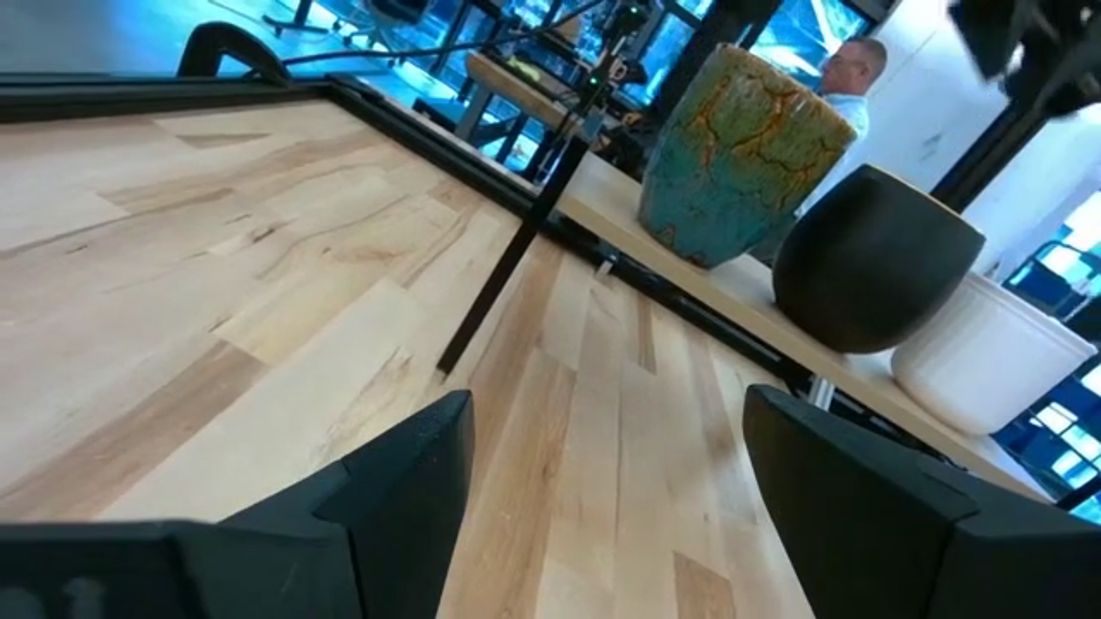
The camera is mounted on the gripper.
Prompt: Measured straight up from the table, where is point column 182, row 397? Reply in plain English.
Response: It's 0.0 cm up.

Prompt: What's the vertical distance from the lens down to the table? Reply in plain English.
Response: The camera is at 22.2 cm.

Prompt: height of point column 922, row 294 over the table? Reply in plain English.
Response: Its height is 21.2 cm.

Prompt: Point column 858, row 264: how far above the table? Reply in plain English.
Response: It's 20.5 cm up.

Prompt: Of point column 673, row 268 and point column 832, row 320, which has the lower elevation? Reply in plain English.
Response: It's point column 673, row 268.

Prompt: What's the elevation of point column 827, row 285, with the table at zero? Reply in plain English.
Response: It's 18.3 cm up.

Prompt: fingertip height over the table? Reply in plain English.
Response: I'd estimate 16.9 cm.

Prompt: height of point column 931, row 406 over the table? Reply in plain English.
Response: It's 15.3 cm up.

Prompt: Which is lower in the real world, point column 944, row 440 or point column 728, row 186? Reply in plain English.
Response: Point column 944, row 440 is lower.

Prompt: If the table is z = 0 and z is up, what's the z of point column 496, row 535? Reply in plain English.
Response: It's 0.0 cm up.

